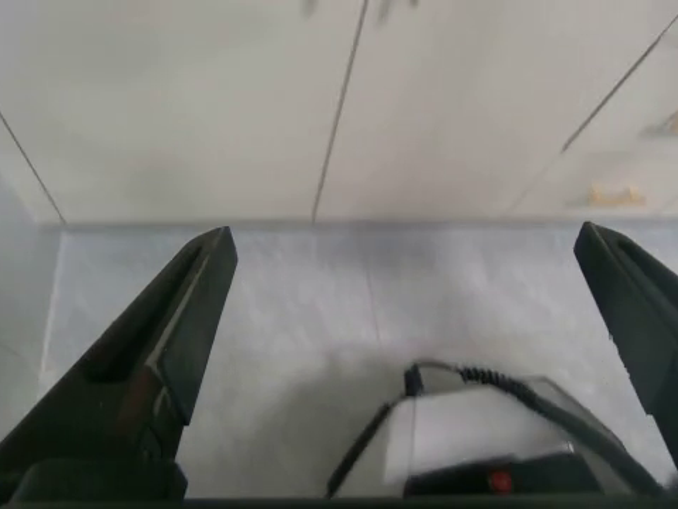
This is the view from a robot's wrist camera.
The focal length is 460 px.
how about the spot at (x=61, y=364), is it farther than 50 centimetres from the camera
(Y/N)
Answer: Y
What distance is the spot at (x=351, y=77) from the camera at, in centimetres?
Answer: Approx. 57.2 centimetres
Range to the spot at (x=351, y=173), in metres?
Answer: Approx. 0.743 metres
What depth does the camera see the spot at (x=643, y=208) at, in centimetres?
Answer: Approx. 99.3 centimetres
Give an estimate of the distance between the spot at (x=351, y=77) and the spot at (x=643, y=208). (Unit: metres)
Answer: Approx. 0.803 metres
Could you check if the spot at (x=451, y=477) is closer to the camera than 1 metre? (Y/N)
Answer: Y
